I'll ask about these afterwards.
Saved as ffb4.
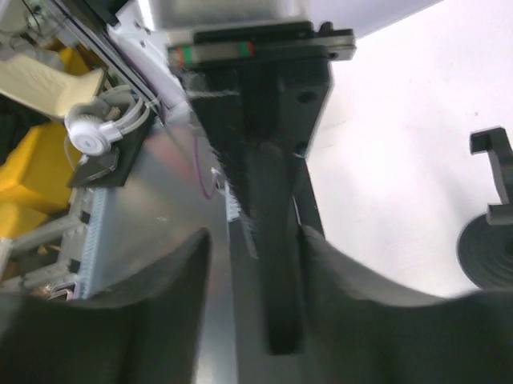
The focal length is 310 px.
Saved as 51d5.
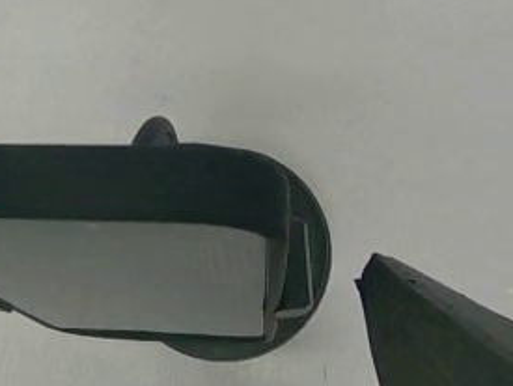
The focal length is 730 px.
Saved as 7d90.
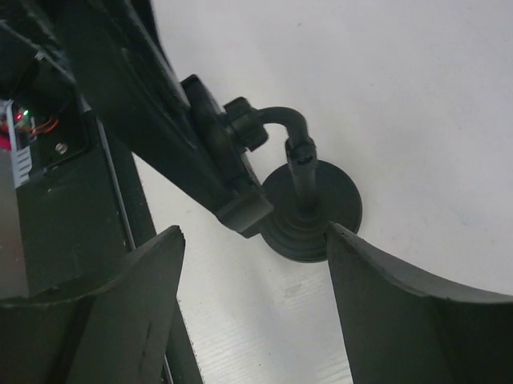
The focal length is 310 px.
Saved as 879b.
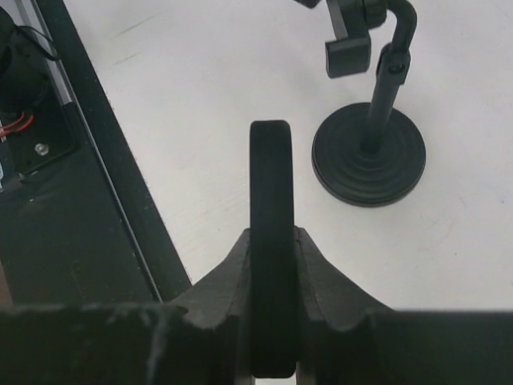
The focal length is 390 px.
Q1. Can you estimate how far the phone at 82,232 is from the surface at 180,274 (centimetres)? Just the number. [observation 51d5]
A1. 3.4

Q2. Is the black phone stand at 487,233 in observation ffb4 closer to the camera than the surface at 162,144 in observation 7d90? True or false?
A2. false

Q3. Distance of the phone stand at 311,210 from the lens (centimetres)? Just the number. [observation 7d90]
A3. 31.6

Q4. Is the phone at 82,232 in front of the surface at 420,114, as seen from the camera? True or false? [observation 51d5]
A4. true

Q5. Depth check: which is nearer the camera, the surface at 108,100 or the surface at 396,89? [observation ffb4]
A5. surface at 396,89

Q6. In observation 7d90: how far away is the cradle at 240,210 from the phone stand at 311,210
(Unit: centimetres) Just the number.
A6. 19.4

